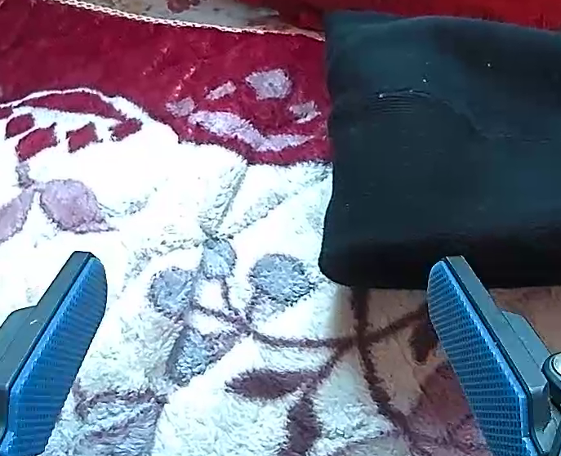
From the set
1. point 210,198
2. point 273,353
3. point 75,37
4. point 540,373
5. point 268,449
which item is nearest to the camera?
point 540,373

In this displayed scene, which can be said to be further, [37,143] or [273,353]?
[37,143]

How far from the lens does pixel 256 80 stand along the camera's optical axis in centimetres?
29.1

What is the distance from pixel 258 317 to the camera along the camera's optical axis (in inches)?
8.46

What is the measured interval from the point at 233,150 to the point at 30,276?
124 mm

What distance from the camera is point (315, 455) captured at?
7.28 inches

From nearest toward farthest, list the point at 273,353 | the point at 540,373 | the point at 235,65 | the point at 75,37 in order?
the point at 540,373, the point at 273,353, the point at 235,65, the point at 75,37

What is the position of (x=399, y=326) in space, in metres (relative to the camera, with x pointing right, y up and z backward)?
(0.051, -0.043, -0.211)

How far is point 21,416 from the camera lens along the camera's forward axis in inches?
2.80

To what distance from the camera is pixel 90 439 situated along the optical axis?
0.182m

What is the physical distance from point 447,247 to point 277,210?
0.306 feet

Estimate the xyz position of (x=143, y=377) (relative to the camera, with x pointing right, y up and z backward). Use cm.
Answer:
(-5.6, -6.4, -19.9)

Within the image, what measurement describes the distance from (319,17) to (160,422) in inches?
13.18

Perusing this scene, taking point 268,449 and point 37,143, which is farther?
point 37,143

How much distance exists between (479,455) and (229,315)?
0.401ft

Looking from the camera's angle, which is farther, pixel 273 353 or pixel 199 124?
pixel 199 124

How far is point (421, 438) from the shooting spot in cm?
18.6

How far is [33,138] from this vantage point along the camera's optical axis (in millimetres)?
288

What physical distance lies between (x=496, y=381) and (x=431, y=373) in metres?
0.124

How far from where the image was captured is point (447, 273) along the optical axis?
109 mm

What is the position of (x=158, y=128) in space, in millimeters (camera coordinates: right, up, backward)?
(-70, 56, -280)

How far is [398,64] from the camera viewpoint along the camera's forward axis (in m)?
0.214

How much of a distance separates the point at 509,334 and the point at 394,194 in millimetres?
105
